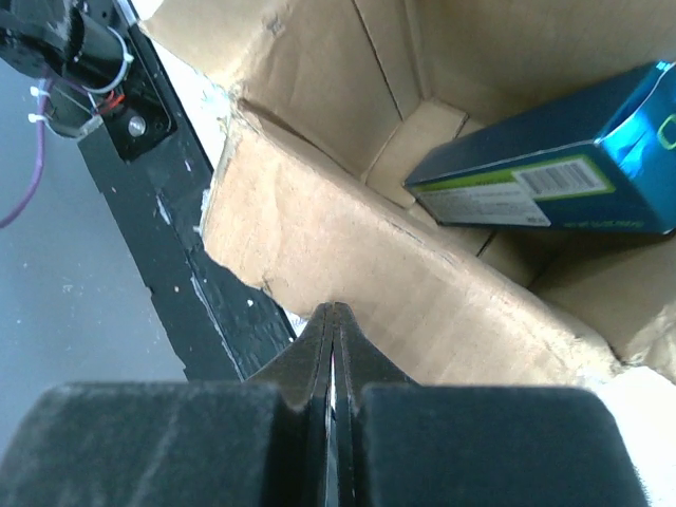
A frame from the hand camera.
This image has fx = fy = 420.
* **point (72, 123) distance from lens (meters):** 0.441
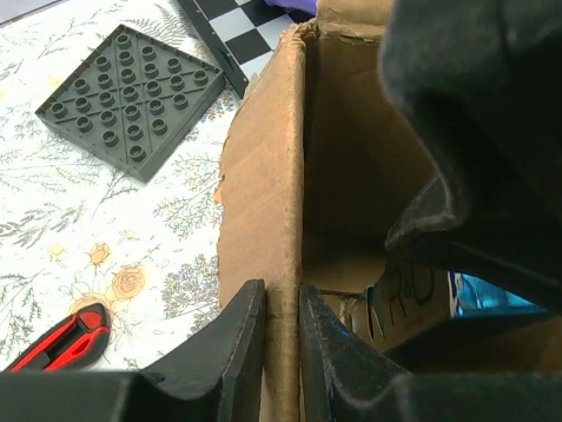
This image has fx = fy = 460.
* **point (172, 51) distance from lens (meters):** 0.461
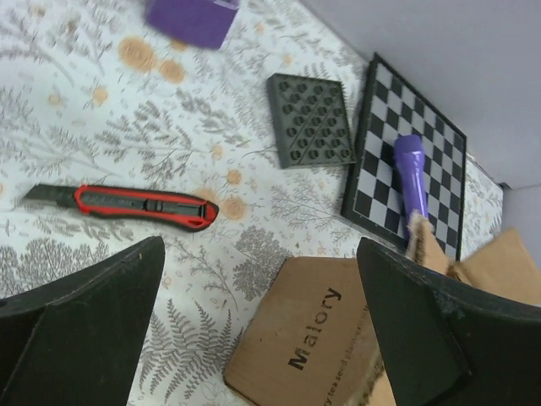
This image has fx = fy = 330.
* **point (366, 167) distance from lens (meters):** 0.519
